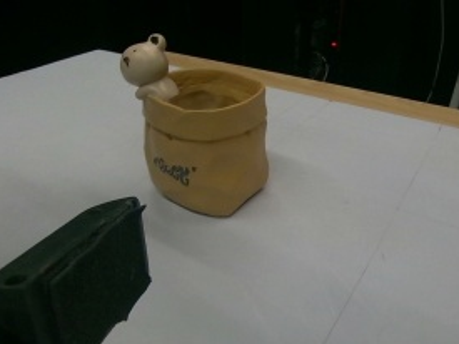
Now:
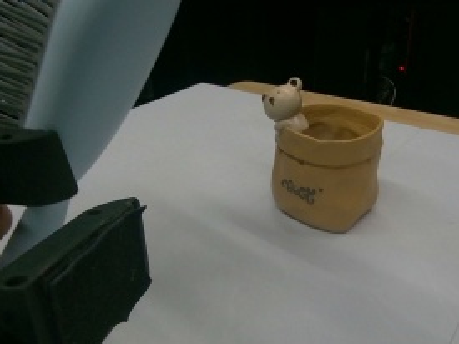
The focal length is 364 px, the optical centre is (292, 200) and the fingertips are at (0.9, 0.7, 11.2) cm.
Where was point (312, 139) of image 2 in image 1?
[176, 108]
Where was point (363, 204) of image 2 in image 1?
[249, 184]
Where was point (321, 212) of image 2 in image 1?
[198, 195]
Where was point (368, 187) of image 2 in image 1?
[252, 165]
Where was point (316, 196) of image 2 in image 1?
[190, 176]
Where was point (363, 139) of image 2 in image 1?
[236, 108]
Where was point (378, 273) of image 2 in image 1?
[258, 261]
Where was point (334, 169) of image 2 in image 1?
[206, 144]
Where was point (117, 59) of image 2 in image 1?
out of view
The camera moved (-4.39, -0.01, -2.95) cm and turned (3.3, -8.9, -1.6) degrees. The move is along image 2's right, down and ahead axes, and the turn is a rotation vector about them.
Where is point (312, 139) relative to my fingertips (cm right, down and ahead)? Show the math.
In image 1: (176, 108)
Lens distortion: small
With the camera's turn undone = (176, 108) rotated by (-3.3, 8.9, 1.6) degrees = (239, 131)
Parallax in x = 239 - 312 = -73 px
Pixels from centre = 239 - 292 = -53 px
Depth = (focal length * move right - pixels from centre * move ahead) / parallax = (364 * (-4.39) - (-53) * (-2.95)) / (-73) = (-1597.96 - 156.35) / (-73) = -1754.31 / (-73) = 24.0 cm
Right of the camera = (x - centre x) * depth / focal length = (312 - 292) * 24.0 / 364 = 1.3 cm
Down from the camera = (y - centre y) * depth / focal length = (139 - 200) * 24.0 / 364 = -4.0 cm
From the fingertips = (right, down, depth) - fingertips = (1.3, -4.0, 24.0) - (0.9, 0.7, 11.2) = (0.4, -4.7, 12.8) cm
Between the fingers? no
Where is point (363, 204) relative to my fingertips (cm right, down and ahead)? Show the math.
In image 1: (249, 184)
Lens distortion: small
With the camera's turn undone = (249, 184) rotated by (-3.3, 8.9, 1.6) degrees = (306, 205)
Parallax in x = 306 - 363 = -57 px
Pixels from centre = 306 - 292 = 14 px
Depth = (focal length * move right - pixels from centre * move ahead) / parallax = (364 * (-4.39) - 14 * (-2.95)) / (-57) = (-1597.96 - (-41.3)) / (-57) = -1556.66 / (-57) = 27.3 cm
Right of the camera = (x - centre x) * depth / focal length = (363 - 292) * 27.3 / 364 = 5.3 cm
Down from the camera = (y - centre y) * depth / focal length = (204 - 200) * 27.3 / 364 = 0.3 cm
From the fingertips = (right, down, depth) - fingertips = (5.3, 0.3, 27.3) - (0.9, 0.7, 11.2) = (4.4, -0.4, 16.1) cm
Between the fingers? no
